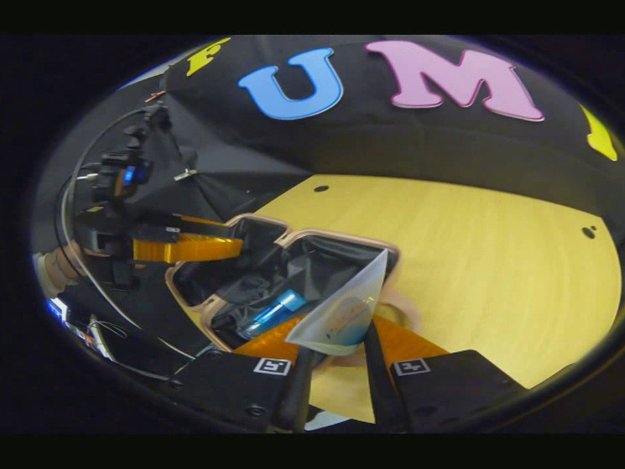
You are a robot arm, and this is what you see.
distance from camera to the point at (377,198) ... 52.8 cm
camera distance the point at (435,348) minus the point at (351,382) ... -11.3 cm
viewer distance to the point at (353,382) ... 18.5 cm
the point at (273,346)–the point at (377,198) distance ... 51.7 cm
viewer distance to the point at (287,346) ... 9.4 cm
